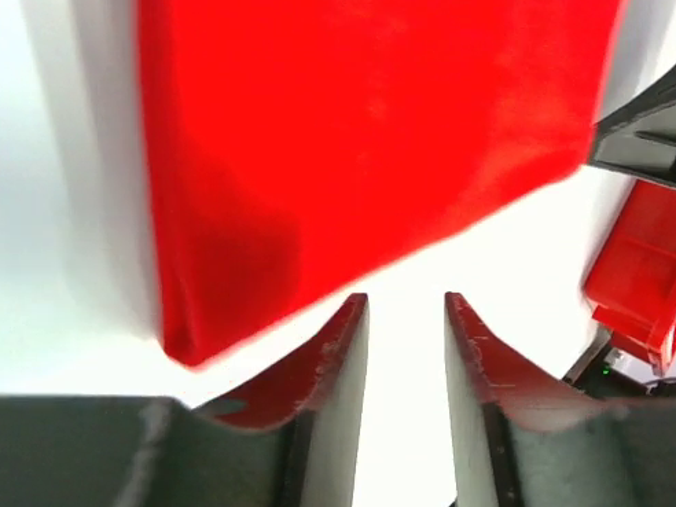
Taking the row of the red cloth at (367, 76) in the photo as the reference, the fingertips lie below it.
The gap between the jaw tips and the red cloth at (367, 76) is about 0.060 metres.
